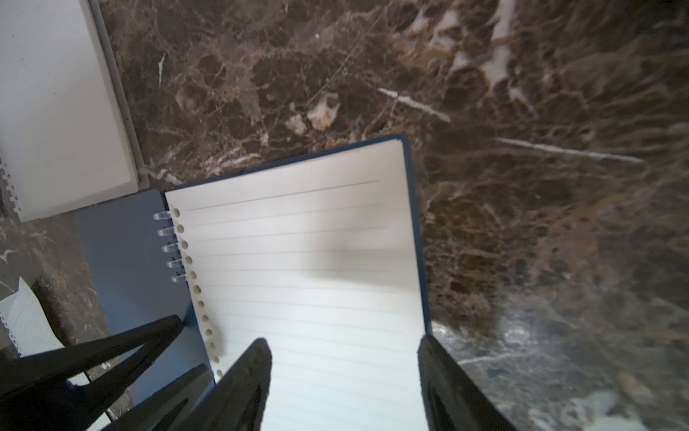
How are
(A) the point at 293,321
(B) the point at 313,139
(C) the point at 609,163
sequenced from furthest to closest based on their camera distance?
(A) the point at 293,321 > (B) the point at 313,139 > (C) the point at 609,163

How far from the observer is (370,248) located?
11.0cm

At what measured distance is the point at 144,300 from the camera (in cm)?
19.5

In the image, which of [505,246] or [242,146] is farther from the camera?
[242,146]

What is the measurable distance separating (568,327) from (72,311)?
0.414m

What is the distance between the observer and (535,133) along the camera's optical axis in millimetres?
81

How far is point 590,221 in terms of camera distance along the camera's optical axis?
0.261ft

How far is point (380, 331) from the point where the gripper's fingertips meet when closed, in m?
0.028

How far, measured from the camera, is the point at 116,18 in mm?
148

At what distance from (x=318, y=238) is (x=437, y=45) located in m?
0.088

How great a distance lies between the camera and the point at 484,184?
89 mm

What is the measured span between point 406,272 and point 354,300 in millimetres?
30

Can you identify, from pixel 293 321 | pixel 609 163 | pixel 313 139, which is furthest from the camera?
pixel 293 321

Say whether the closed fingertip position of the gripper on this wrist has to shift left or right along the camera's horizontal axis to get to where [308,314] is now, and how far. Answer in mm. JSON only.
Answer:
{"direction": "left", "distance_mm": 19}

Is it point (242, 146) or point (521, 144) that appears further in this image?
point (242, 146)

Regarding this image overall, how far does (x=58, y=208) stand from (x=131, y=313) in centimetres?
11.9

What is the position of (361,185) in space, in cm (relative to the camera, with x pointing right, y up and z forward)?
(0.8, 1.2, 10.6)

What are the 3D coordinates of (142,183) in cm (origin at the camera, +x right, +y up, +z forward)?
(-14.0, 2.0, 16.9)

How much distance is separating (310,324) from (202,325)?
0.282ft

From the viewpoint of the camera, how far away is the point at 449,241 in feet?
0.322

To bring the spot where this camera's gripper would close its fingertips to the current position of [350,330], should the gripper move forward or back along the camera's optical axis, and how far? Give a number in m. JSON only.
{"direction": "forward", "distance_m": 0.027}

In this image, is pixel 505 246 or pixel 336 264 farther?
pixel 336 264

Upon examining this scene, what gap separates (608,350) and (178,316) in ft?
0.775

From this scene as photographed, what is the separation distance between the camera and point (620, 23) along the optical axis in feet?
0.226

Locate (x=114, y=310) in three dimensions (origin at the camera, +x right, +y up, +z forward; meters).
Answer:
(-0.208, -0.082, 0.220)

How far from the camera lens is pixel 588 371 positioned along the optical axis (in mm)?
88

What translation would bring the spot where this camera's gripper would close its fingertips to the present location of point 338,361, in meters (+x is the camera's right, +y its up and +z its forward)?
(-0.003, -0.023, 0.034)
